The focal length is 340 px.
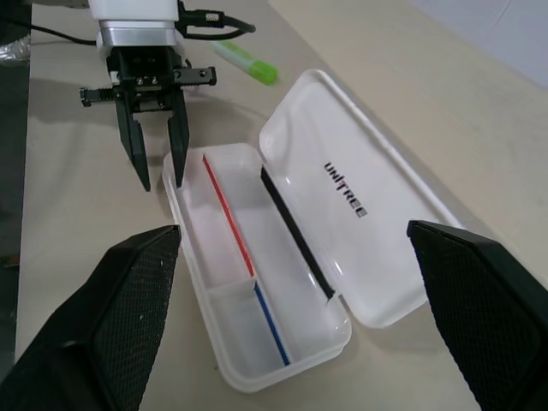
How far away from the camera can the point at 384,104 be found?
44.9 centimetres

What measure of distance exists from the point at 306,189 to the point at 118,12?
7.12 inches

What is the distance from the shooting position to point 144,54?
0.805ft

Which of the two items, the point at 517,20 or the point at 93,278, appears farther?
the point at 517,20

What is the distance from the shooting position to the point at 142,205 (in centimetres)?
27.4

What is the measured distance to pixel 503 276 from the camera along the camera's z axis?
0.212 feet

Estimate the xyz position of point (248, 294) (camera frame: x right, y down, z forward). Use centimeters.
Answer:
(-1.5, 6.3, 24.0)

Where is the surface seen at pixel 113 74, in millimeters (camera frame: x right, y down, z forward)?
(-117, -98, 251)

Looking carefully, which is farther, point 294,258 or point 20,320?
point 294,258

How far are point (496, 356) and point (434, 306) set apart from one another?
0.077 feet

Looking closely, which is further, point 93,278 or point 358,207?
point 358,207

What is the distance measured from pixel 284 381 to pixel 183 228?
13.1 cm

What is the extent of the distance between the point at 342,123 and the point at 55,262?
22.7cm

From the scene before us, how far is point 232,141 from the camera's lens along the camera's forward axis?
1.127 feet

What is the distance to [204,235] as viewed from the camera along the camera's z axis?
0.869 feet

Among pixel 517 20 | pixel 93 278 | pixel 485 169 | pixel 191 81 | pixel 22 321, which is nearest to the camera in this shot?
pixel 93 278

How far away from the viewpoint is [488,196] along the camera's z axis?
361 millimetres

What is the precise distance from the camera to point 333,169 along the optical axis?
0.25 meters

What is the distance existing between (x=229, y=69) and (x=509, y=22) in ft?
1.85

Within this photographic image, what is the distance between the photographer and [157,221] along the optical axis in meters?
0.27

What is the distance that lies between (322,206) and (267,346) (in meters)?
0.11

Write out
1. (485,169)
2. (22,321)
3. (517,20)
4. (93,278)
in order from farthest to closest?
(517,20) > (485,169) > (22,321) > (93,278)

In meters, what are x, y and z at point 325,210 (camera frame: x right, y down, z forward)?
(0.042, 0.004, 0.252)
